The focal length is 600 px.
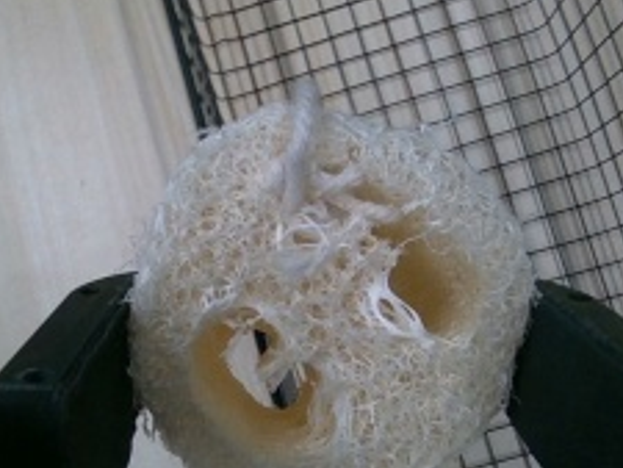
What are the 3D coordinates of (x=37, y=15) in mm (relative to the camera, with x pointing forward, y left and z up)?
(281, 130, 104)

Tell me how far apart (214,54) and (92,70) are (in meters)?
0.06

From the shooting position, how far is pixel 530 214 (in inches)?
10.29

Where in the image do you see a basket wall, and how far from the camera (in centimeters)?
(258, 45), 27.5 centimeters

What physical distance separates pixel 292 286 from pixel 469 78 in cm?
22.1

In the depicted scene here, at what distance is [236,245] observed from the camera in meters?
0.07

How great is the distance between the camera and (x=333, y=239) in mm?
73

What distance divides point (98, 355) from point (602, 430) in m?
0.06

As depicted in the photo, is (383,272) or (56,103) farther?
(56,103)

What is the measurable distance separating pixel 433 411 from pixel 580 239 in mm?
207

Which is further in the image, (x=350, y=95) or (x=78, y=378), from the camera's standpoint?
(x=350, y=95)

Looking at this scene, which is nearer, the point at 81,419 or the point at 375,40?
the point at 81,419

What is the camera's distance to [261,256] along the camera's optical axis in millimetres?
72

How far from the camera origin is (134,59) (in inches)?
10.89

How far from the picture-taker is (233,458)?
0.248 feet

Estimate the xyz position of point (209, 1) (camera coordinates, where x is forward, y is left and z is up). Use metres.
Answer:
(0.279, 0.048, 0.106)

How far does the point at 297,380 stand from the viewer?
0.08 m

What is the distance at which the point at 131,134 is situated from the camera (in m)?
0.27
